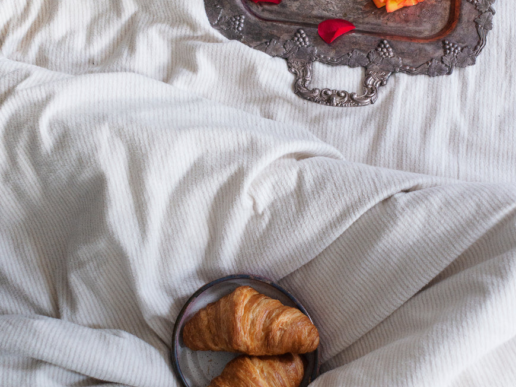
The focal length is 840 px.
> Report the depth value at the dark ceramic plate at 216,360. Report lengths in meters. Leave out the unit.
0.864
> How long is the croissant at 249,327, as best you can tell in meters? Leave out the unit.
0.127
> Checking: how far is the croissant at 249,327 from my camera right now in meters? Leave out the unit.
0.801
